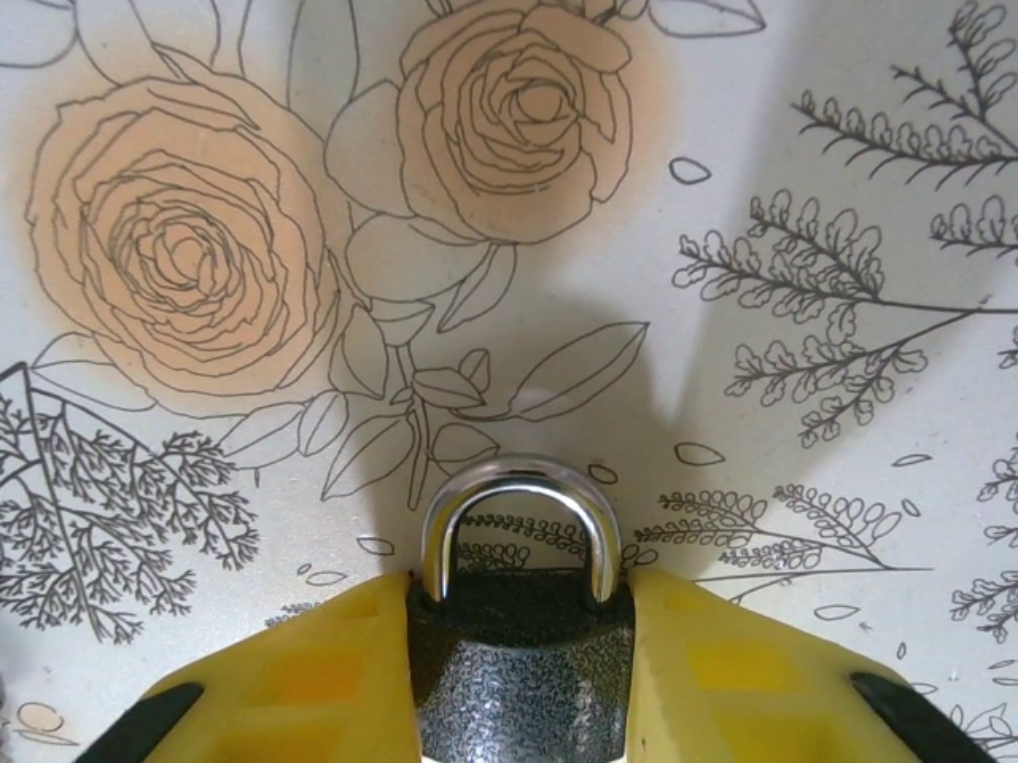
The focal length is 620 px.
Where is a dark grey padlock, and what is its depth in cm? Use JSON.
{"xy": [520, 652], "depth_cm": 8.2}
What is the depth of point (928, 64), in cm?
6.5
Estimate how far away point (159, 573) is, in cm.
9.3
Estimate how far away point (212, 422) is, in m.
0.083
